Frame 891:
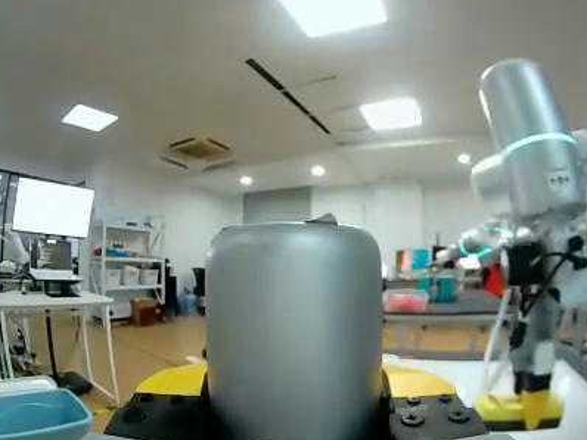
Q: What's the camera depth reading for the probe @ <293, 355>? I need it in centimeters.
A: 7 cm
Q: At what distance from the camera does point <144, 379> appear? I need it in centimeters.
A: 211 cm
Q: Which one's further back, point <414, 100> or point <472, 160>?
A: point <472, 160>
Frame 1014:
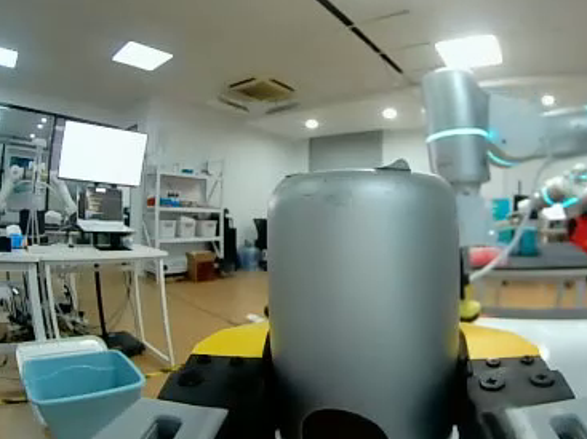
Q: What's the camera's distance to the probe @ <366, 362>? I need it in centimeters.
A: 7 cm
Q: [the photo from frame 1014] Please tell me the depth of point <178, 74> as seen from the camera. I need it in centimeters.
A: 377 cm
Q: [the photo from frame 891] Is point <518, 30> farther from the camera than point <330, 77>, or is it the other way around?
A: point <330, 77>
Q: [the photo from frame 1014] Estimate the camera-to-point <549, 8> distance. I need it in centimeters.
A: 169 cm
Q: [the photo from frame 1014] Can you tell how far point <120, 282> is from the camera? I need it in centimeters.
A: 397 cm
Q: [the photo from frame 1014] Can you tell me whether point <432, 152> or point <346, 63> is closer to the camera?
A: point <432, 152>
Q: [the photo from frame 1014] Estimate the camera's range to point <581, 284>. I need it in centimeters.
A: 110 cm
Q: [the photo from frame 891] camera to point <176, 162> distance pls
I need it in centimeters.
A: 473 cm
